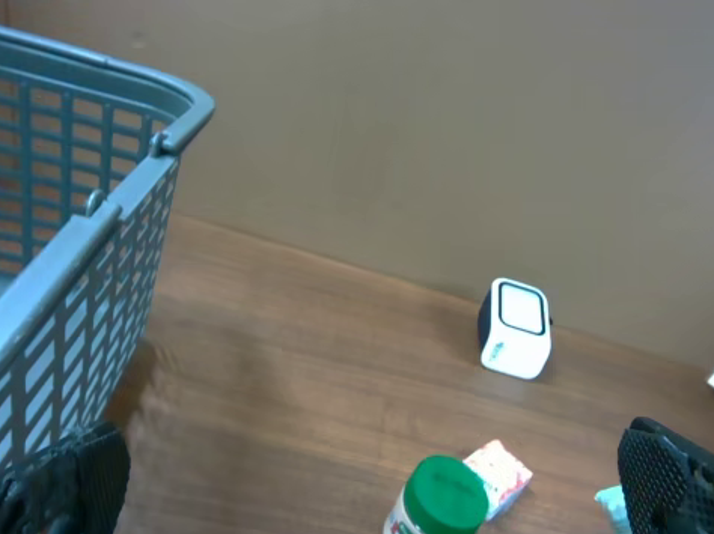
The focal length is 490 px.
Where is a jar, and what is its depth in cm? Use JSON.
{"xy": [440, 510], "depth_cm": 37.4}
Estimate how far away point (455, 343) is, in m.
0.710
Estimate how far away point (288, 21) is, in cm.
63.6
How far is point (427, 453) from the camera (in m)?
0.526
